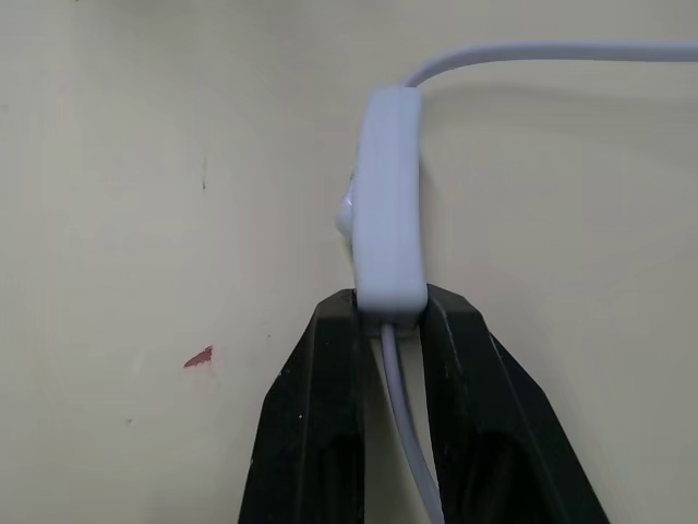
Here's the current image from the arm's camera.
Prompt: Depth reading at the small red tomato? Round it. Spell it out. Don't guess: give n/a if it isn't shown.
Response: n/a

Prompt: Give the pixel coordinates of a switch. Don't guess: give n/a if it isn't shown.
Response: <389, 213>

